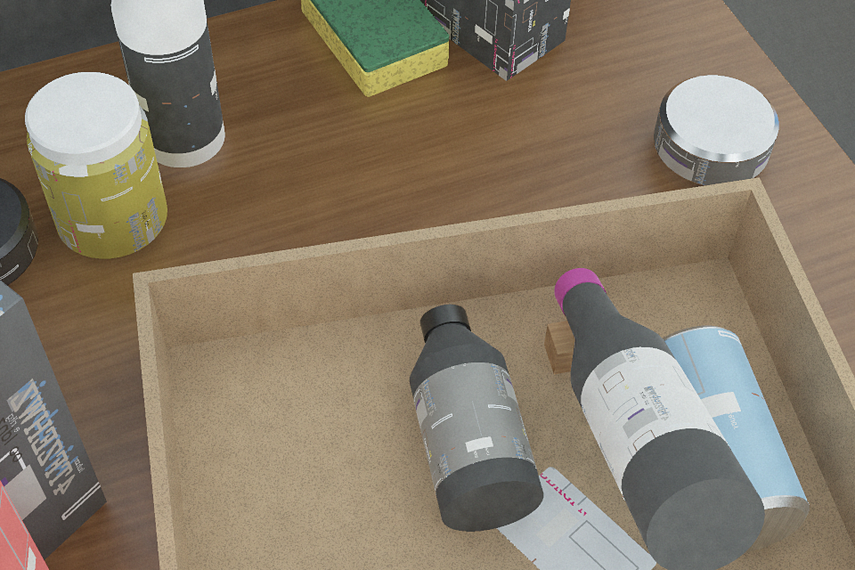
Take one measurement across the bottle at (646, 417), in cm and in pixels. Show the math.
True span ~ 5.7 cm
Opposite edges: (597, 442), (695, 393)
Span in the image = sqrt((695 - 597)**2 + (442 - 393)**2) = 110 px
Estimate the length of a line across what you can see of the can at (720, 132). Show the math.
True span ~ 8.2 cm
Opposite edges: (658, 115), (772, 146)
Span in the image = sqrt((772 - 658)**2 + (146 - 115)**2) = 118 px
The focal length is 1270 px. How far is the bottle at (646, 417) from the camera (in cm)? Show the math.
Depth = focal length * true span / span in the image = 1270 * 5.7 / 110 = 65.8 cm
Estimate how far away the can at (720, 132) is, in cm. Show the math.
Depth = focal length * true span / span in the image = 1270 * 8.2 / 118 = 88.3 cm
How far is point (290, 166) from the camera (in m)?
0.916
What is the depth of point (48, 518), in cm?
71.3
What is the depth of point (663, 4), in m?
1.024
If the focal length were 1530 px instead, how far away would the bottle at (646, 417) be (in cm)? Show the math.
Depth = focal length * true span / span in the image = 1530 * 5.7 / 110 = 79.3 cm
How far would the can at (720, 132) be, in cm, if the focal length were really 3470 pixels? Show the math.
Depth = focal length * true span / span in the image = 3470 * 8.2 / 118 = 241.1 cm
